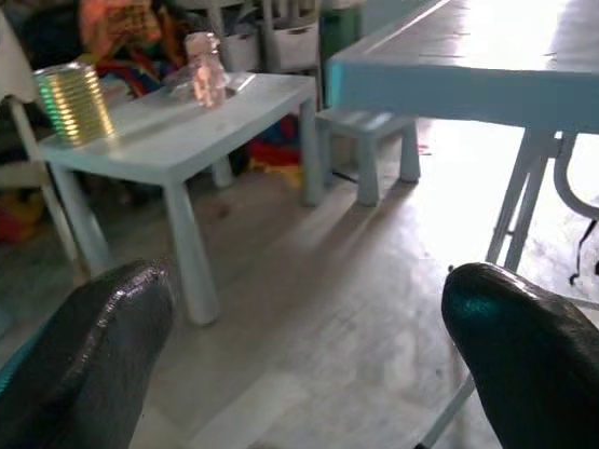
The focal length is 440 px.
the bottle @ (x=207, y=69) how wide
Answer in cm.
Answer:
The bottle @ (x=207, y=69): about 8.9 cm.
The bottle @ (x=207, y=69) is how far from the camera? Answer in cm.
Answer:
119.2 cm, roughly.
